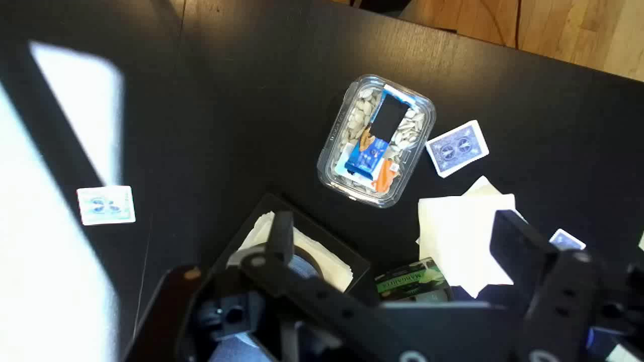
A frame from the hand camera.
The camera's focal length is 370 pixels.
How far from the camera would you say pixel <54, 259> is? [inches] 25.6 inches
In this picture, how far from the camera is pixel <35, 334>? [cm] 67.4 centimeters
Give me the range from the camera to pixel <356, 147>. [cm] 56.9 centimeters
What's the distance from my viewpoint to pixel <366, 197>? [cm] 60.6 centimeters
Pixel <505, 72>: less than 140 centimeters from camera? Yep
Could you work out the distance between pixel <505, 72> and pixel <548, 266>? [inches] 23.0 inches
